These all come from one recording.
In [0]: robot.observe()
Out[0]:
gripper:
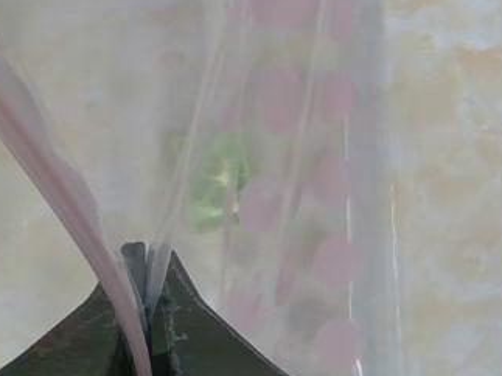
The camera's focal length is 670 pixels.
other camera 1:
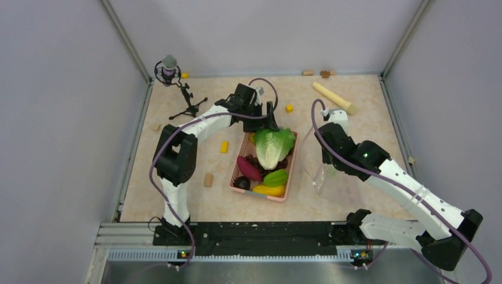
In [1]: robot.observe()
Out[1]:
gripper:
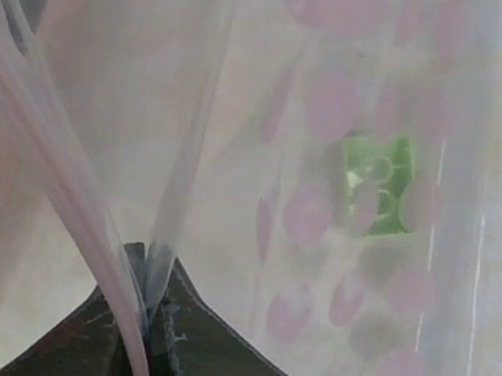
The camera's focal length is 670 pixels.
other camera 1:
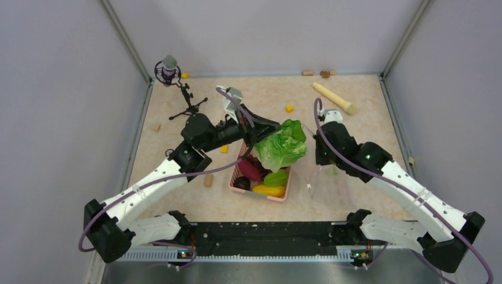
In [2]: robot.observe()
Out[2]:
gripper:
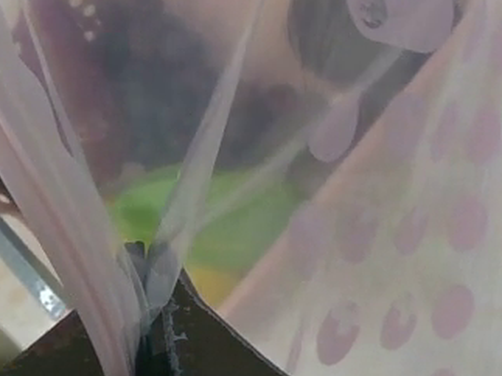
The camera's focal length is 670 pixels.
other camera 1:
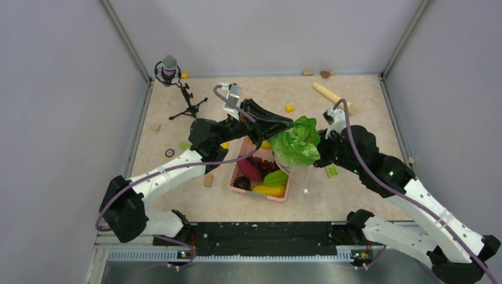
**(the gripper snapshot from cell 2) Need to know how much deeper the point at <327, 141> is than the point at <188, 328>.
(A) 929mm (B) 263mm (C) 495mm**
B

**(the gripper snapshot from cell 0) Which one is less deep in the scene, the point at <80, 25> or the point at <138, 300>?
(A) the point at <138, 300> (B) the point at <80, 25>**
A

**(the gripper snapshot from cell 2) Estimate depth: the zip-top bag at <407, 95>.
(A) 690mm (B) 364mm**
B

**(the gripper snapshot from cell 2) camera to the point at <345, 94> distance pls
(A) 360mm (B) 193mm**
A

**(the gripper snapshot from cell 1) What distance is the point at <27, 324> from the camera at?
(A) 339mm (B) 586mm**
A

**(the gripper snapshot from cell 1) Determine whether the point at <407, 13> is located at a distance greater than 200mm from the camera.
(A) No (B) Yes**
B

